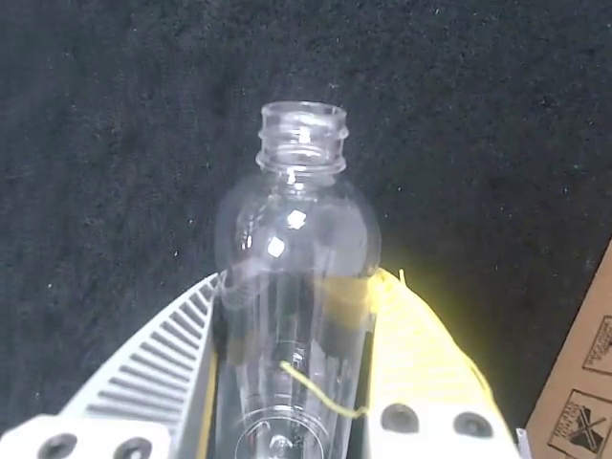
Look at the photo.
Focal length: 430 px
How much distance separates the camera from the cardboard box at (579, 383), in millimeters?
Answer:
approx. 158 mm
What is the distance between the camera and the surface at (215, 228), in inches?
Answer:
approx. 6.9 in
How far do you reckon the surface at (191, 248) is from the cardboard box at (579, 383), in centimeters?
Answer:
approx. 15.3 cm
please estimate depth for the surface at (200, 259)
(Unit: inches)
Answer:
approx. 6.8 in
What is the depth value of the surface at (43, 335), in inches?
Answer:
approx. 6.4 in
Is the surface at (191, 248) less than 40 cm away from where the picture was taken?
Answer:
yes
